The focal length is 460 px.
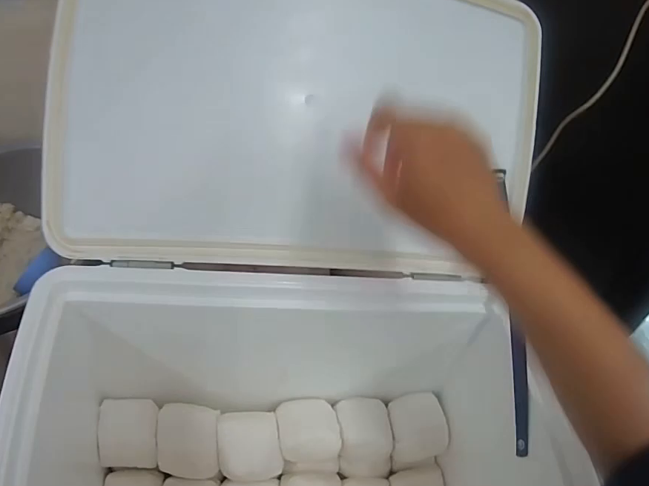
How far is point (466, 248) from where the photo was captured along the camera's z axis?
282mm

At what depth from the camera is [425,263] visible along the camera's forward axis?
17.98 inches

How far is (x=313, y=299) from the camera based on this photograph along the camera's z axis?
0.450 metres

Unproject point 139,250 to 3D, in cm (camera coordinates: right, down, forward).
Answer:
(-17.0, 0.5, 39.9)

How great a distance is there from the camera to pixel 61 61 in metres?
0.346

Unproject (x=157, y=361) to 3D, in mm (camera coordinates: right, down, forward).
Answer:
(-175, 121, 444)

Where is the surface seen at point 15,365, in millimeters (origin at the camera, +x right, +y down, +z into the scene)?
(-242, 89, 291)

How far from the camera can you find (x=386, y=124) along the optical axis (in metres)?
0.305

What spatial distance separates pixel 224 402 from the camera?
0.486 meters

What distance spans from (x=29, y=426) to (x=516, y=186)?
1.681ft

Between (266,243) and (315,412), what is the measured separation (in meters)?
0.212

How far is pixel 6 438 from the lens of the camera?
0.810 ft

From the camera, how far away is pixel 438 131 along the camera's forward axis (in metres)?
0.278

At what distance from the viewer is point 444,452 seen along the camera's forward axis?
51.9cm
